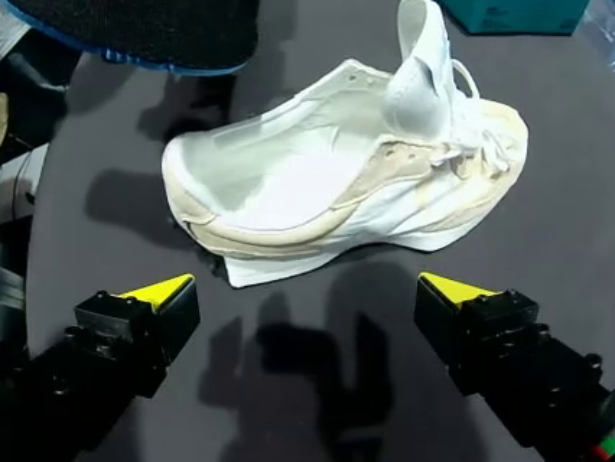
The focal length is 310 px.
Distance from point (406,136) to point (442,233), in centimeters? 10.7 cm
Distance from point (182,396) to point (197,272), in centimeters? 10.6 cm
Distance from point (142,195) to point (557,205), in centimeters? 41.3 cm
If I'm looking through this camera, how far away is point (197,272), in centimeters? 23.8 cm
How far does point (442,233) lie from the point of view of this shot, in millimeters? 217 mm
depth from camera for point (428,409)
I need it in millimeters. 191 mm
